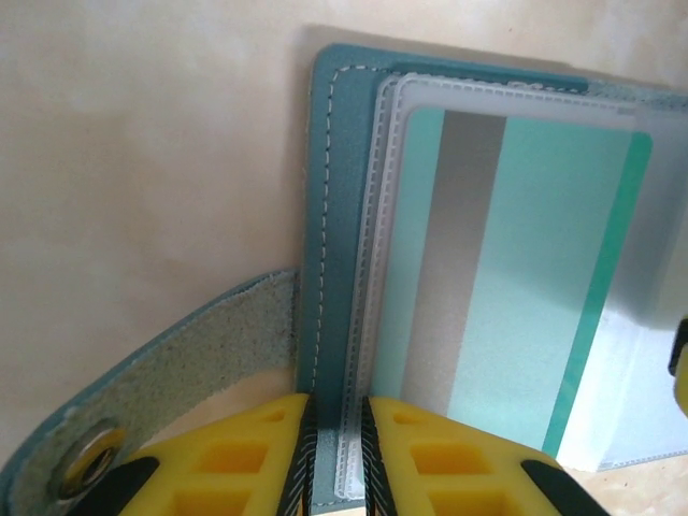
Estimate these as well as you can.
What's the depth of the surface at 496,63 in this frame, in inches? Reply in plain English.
From the lens, the surface at 496,63 is about 3.3 in away.
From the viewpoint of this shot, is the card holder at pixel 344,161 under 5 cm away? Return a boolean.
false
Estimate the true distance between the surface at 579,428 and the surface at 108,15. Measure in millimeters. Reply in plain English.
The distance separating the surface at 579,428 and the surface at 108,15 is roughly 142 mm.
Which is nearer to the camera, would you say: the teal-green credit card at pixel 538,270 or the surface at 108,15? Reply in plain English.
Measured from the camera, the closer of the teal-green credit card at pixel 538,270 and the surface at 108,15 is the surface at 108,15.
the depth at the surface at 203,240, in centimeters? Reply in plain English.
The camera is separated from the surface at 203,240 by 7.9 cm.
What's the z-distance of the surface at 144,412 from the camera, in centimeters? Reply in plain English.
From the lens, the surface at 144,412 is about 7.7 cm away.
